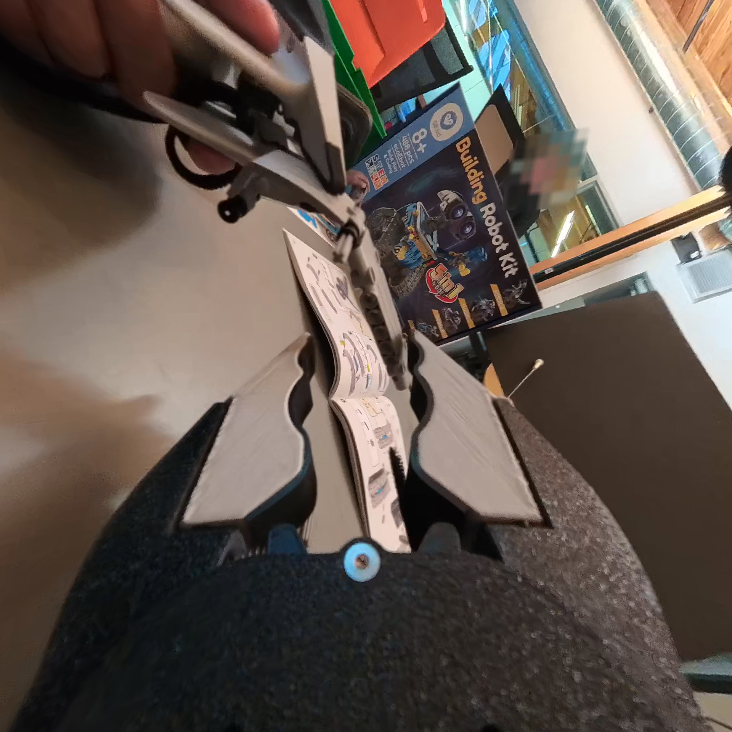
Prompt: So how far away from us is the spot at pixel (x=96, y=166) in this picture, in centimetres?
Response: 15.5 cm

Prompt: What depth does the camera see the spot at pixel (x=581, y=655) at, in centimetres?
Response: 4.2 cm

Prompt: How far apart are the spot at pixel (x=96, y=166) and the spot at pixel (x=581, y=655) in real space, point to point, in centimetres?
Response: 24.5 cm

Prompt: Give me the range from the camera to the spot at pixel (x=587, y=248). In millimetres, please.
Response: 2104 mm

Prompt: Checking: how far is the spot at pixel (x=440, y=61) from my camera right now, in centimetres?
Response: 106.8 cm

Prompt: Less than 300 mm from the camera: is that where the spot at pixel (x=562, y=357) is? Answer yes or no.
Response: no

